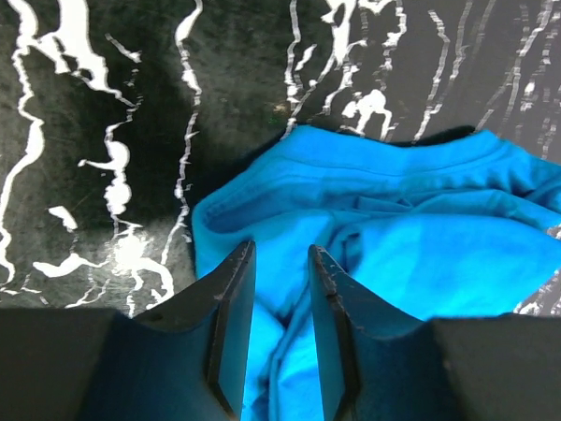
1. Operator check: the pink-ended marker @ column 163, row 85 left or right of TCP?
Pink-ended marker not visible
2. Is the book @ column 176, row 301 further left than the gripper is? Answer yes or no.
No book visible
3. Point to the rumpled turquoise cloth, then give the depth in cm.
column 407, row 222, 18.6 centimeters
